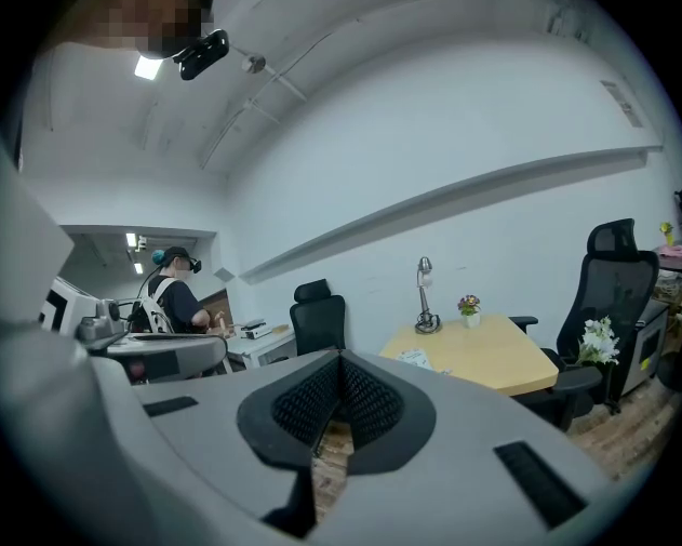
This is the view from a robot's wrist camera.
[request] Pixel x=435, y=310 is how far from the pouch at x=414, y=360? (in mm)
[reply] 675
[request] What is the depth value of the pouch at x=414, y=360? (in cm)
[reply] 47.2
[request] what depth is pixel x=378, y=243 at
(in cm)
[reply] 117.7
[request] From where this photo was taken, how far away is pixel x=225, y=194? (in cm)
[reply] 205.2
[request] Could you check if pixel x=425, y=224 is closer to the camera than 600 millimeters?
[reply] No
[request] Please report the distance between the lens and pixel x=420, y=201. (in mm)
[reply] 983
